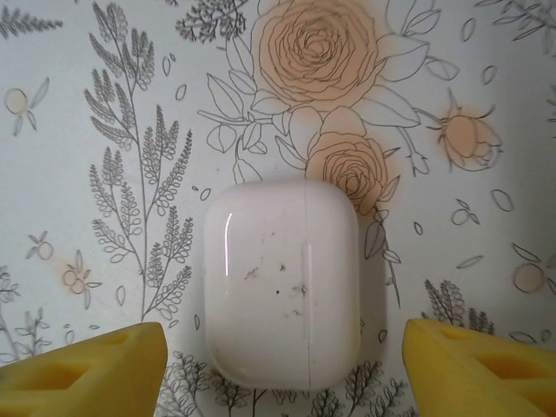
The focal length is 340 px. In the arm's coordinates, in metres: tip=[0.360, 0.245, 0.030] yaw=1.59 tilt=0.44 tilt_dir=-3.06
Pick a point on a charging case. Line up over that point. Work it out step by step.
Charging case: pixel (282, 249)
Where the gripper would land: (284, 337)
Error right in the picture: about -0.001 m
Error up in the picture: about 0.025 m
Picture right, in the arm's axes = (cos(yaw), sin(yaw)) = (cos(1.59), sin(1.59)) = (-0.019, 1.000)
Picture up, in the arm's axes = (-sin(yaw), cos(yaw)) = (-1.000, -0.019)
Move = error right * picture right + error up * picture up = -0.001 * (-0.019, 1.000) + 0.025 * (-1.000, -0.019) = (-0.025, -0.001) m
New position = tip + move = (0.360, 0.245) + (-0.025, -0.001) = (0.335, 0.244) m
Length of the move = sqrt((-0.025)^2 + (-0.001)^2) = 0.025 m
Lined up already (within 0.02 m)? 0.025 >= 0.02, so no
